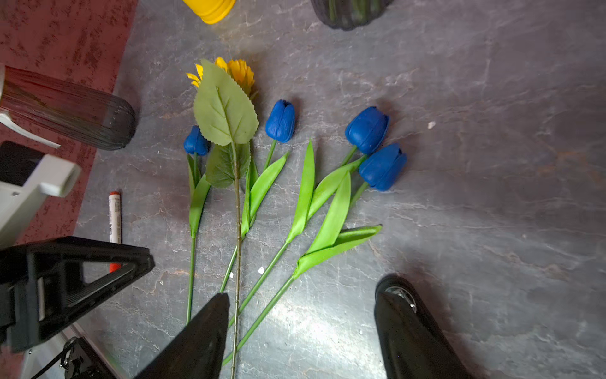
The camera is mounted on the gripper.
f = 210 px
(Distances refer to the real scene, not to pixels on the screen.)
Operator: Please determine how far apart the point at (256, 177) and the point at (183, 54) are. Roughly is fine. Reply in plain English.
Robot: Going straight from the point at (256, 177) to the point at (183, 54) covers 295 millimetres.
Operator: How far is the point at (180, 362) from where the picture was taken? Roughly is fine. Reply in plain English.
Robot: The camera sees the point at (180, 362) at a depth of 61 millimetres.
Operator: What is the Euclidean distance between the point at (206, 104) and the point at (180, 362)? Roughly is fine. Reply in plain English.
Robot: The straight-line distance between the point at (206, 104) and the point at (180, 362) is 241 millimetres.
